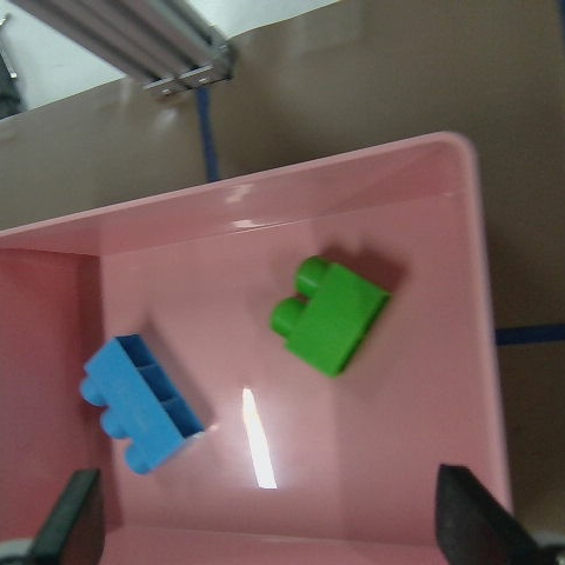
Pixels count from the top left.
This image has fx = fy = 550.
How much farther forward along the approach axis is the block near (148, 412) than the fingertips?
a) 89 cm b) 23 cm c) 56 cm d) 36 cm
b
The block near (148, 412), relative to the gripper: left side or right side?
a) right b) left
b
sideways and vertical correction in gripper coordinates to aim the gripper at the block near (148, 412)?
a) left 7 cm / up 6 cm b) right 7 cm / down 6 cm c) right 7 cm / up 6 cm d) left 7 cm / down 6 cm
d
